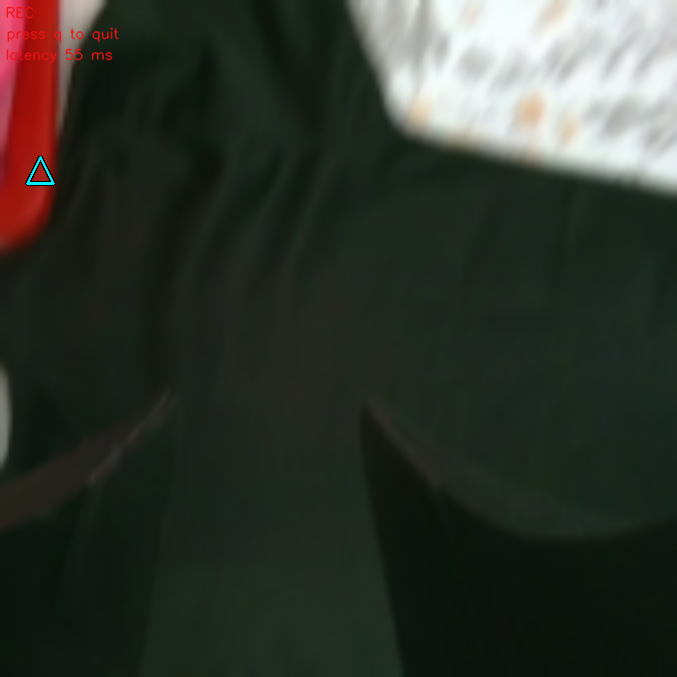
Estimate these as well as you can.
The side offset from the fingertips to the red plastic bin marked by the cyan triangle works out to 7.9 cm to the left.
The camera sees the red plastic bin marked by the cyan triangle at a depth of 19.1 cm.
